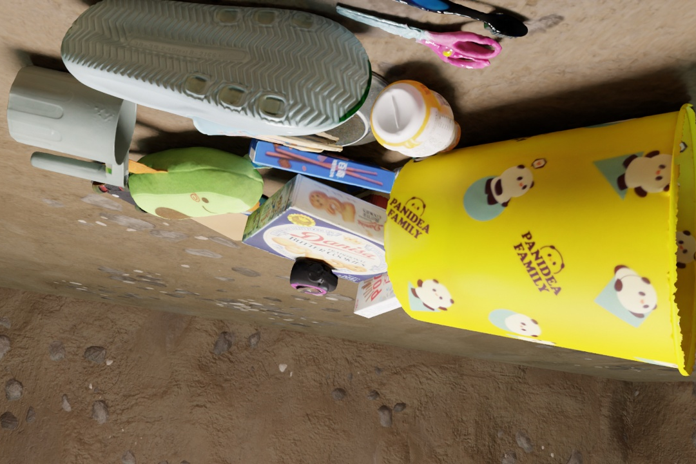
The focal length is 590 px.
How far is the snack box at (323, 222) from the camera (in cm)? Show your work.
Endpoints: (248, 217), (387, 266)
True span: about 18.7 cm
Apparent span = sqrt((387 - 248)^2 + (266 - 217)^2) = 147 px
Distance = focal length * true span / apparent span = 590 * 18.7 / 147 = 75.1 cm
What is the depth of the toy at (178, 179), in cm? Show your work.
Endpoints: (93, 188), (260, 175)
True span: about 21.6 cm
Apparent span = sqrt((260 - 93)^2 + (188 - 175)^2) = 168 px
Distance = focal length * true span / apparent span = 590 * 21.6 / 168 = 75.9 cm
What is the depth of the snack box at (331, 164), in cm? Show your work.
Endpoints: (248, 151), (393, 181)
True span: about 16.9 cm
Apparent span = sqrt((393 - 248)^2 + (181 - 151)^2) = 148 px
Distance = focal length * true span / apparent span = 590 * 16.9 / 148 = 67.4 cm
